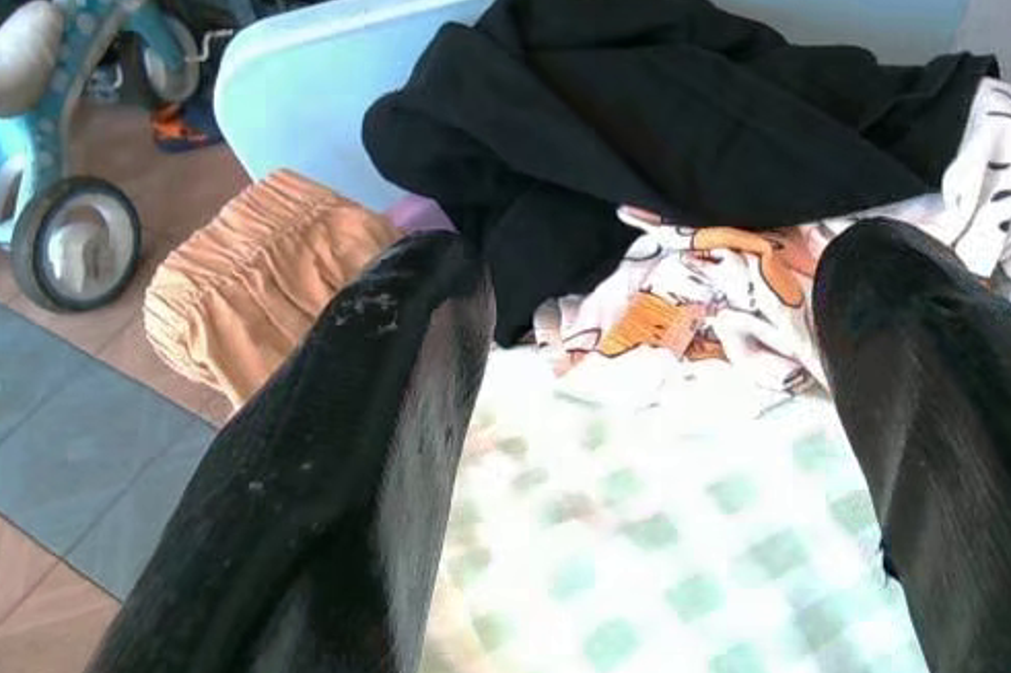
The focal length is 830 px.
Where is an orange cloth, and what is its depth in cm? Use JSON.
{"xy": [248, 291], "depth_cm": 30.4}
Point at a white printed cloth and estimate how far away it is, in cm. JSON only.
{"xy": [760, 291], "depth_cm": 27.3}
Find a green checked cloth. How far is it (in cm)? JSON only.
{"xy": [657, 558], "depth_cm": 24.3}
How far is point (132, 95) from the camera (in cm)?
123.8
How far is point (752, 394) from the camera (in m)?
0.28
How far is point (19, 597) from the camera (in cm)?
84.9
